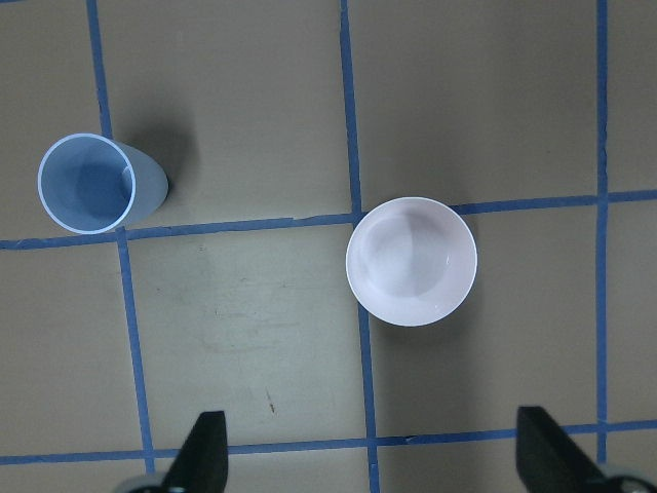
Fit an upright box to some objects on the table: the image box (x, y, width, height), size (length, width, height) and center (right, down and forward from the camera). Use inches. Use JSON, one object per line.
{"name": "blue cup", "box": [37, 134, 131, 100], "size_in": [3.1, 3.1, 4.0], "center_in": [-7.5, -2.2, 16.8]}
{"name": "white bowl", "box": [346, 197, 131, 130], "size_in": [4.6, 4.6, 1.5], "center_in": [3.0, 0.5, 18.1]}

